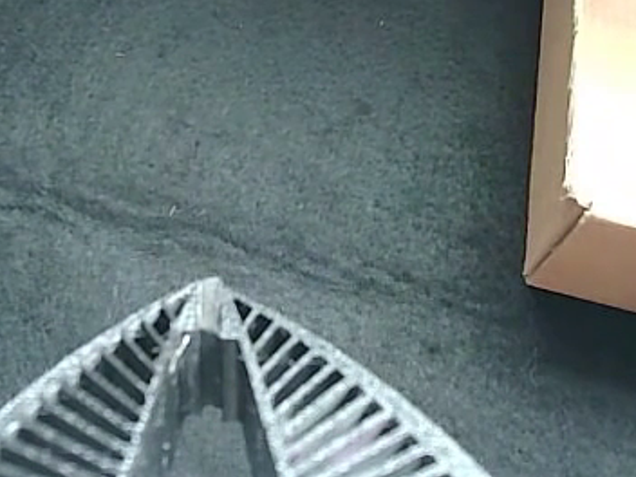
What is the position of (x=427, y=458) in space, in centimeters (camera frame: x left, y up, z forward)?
(-1.2, -2.5, 9.5)

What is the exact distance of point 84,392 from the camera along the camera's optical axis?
104mm

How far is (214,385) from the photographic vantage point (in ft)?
0.409

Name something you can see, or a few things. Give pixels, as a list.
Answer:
- box (629,116)

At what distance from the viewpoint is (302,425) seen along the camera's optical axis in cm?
10.0

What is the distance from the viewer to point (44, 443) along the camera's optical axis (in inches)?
3.72

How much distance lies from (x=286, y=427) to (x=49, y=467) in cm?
2.7

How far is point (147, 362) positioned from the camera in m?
0.113

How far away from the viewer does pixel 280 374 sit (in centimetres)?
11.2

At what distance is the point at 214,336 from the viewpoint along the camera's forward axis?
0.122 m

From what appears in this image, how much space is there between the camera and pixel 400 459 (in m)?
0.095

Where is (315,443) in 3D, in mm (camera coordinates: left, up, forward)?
(0, -24, 98)

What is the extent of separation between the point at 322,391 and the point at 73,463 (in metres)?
0.031
